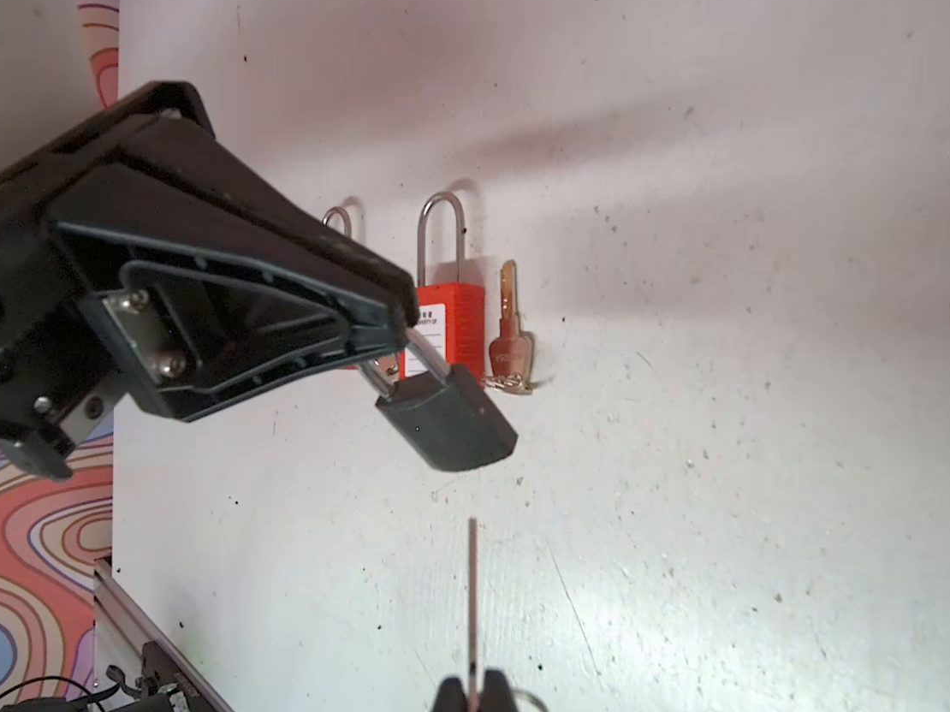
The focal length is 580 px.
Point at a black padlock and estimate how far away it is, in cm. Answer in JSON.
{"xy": [437, 407], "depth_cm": 15.4}
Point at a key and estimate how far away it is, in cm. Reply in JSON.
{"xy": [511, 347], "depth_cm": 24.8}
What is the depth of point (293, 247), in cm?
13.6
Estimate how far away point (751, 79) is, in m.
0.182
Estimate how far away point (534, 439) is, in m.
0.242
